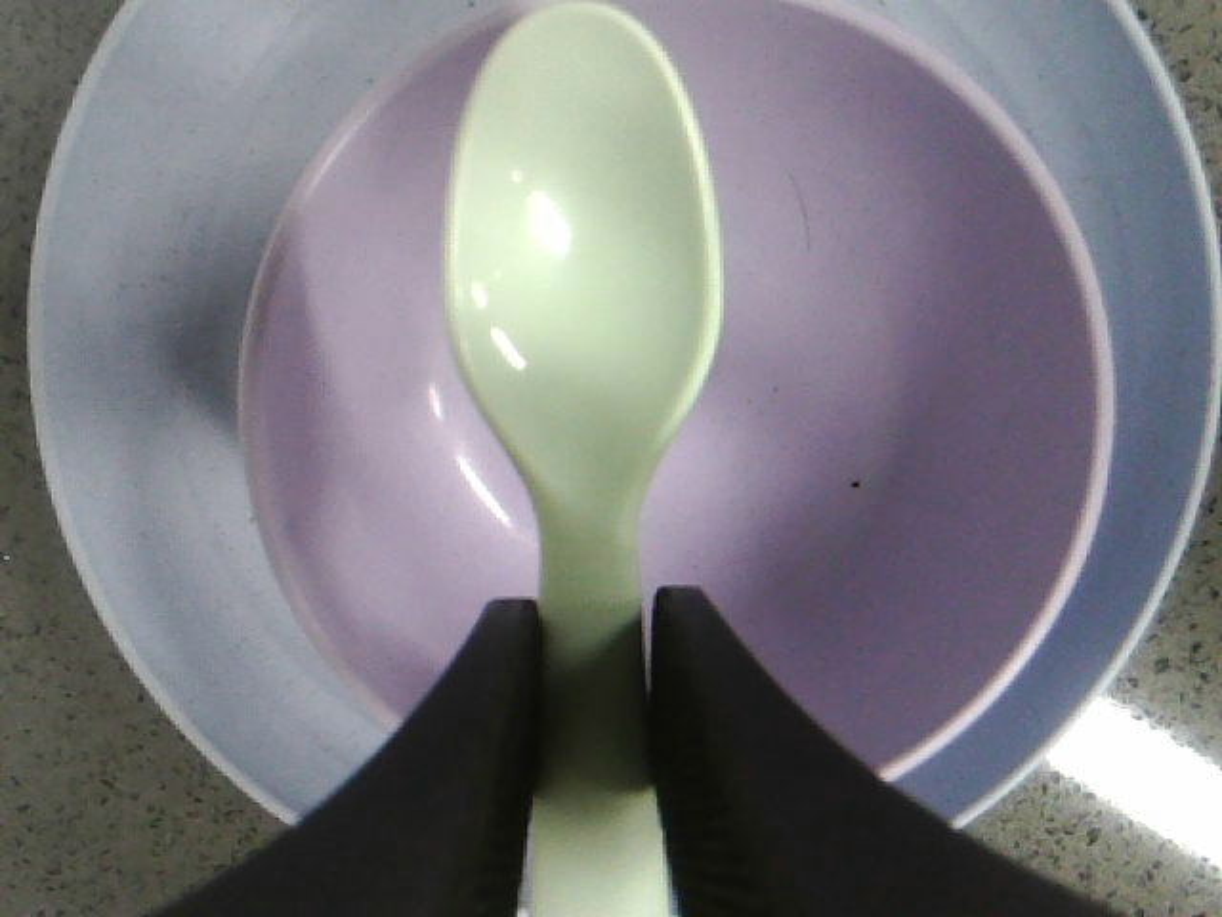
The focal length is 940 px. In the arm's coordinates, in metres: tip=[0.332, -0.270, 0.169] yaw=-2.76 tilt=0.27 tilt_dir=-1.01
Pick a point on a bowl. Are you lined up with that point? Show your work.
Bowl: pixel (917, 440)
Where the gripper would land: (592, 654)
Offset right in the image ≈ 0.057 m
Offset up in the image ≈ 0.021 m
Image right, in the arm's axes = (cos(yaw), sin(yaw)) = (cos(-2.76), sin(-2.76)) = (-0.928, -0.372)
Image up, in the arm's axes = (-sin(yaw), cos(yaw)) = (0.372, -0.928)
Move = offset right * image right + offset up * image up = 0.057 * (-0.928, -0.372) + 0.021 * (0.372, -0.928) = (-0.045, -0.041) m
Goal = tip + move = (0.332, -0.270) + (-0.045, -0.041) = (0.287, -0.311) m
Length of the move = sqrt((-0.045)^2 + (-0.041)^2) = 0.061 m
Lined up (within 0.02 m)? 0.061 >= 0.02, so no
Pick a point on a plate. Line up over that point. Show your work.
Plate: pixel (134, 287)
Where the gripper would land: (592, 654)
Offset right in the image ≈ -0.094 m
Offset up in the image ≈ 0.047 m
Image right, in the arm's axes = (cos(yaw), sin(yaw)) = (cos(-2.76), sin(-2.76)) = (-0.928, -0.372)
Image up, in the arm's axes = (-sin(yaw), cos(yaw)) = (0.372, -0.928)
Move = offset right * image right + offset up * image up = -0.094 * (-0.928, -0.372) + 0.047 * (0.372, -0.928) = (0.105, -0.009) m
Goal = tip + move = (0.332, -0.270) + (0.105, -0.009) = (0.437, -0.279) m
Length of the move = sqrt(0.105^2 + (-0.009)^2) = 0.105 m
Lined up before the move (within 0.02 m)? 0.105 >= 0.02, so no
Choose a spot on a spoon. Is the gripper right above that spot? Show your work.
Spoon: pixel (583, 344)
Where the gripper would land: (592, 654)
Offset right in the image ≈ -0.003 m
Offset up in the image ≈ 0.039 m
Image right, in the arm's axes = (cos(yaw), sin(yaw)) = (cos(-2.76), sin(-2.76)) = (-0.928, -0.372)
Image up, in the arm's axes = (-sin(yaw), cos(yaw)) = (0.372, -0.928)
Move = offset right * image right + offset up * image up = -0.003 * (-0.928, -0.372) + 0.039 * (0.372, -0.928) = (0.017, -0.035) m
Goal = tip + move = (0.332, -0.270) + (0.017, -0.035) = (0.349, -0.305) m
Length of the move = sqrt(0.017^2 + (-0.035)^2) = 0.039 m
Lined up (within 0.02 m)? 0.039 >= 0.02, so no
